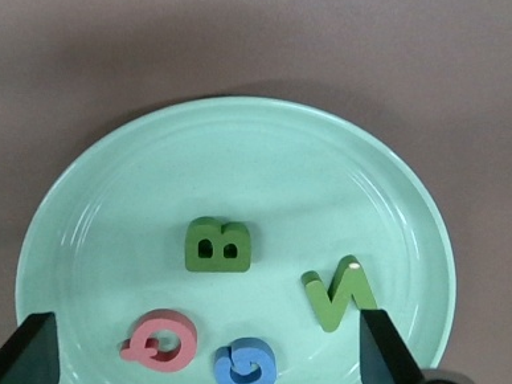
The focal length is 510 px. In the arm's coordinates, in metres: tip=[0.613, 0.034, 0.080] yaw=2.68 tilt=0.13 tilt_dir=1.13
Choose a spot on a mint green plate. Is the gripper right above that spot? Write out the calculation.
Mint green plate: pixel (320, 193)
Spot straight below the gripper: (216, 224)
Gap right in the image ≈ 0.049 m
Gap up in the image ≈ 0.011 m
Image right, in the arm's axes = (cos(yaw), sin(yaw)) = (cos(2.68), sin(2.68)) = (-0.895, 0.445)
Image up, in the arm's axes = (-sin(yaw), cos(yaw)) = (-0.445, -0.895)
Move = gap right × image right + gap up × image up = 0.049 × (-0.895, 0.445) + 0.011 × (-0.445, -0.895) = (-0.049, 0.012) m
New position = tip + move = (0.613, 0.034) + (-0.049, 0.012) = (0.564, 0.046) m
Distance to move = √((-0.049)² + 0.012²) = 0.050 m
Lined up (within 0.02 m)? 0.050 ≥ 0.02, so no
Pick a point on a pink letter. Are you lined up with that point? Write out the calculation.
Pink letter: pixel (140, 348)
Spot straight below the gripper: (216, 224)
Gap right in the image ≈ -0.039 m
Gap up in the image ≈ -0.066 m
Image right, in the arm's axes = (cos(yaw), sin(yaw)) = (cos(2.68), sin(2.68)) = (-0.895, 0.445)
Image up, in the arm's axes = (-sin(yaw), cos(yaw)) = (-0.445, -0.895)
Move = gap right × image right + gap up × image up = -0.039 × (-0.895, 0.445) + (-0.066) × (-0.445, -0.895) = (0.064, 0.042) m
New position = tip + move = (0.613, 0.034) + (0.064, 0.042) = (0.677, 0.076) m
Distance to move = √(0.064² + 0.042²) = 0.077 m
Lined up (within 0.02 m)? 0.077 ≥ 0.02, so no
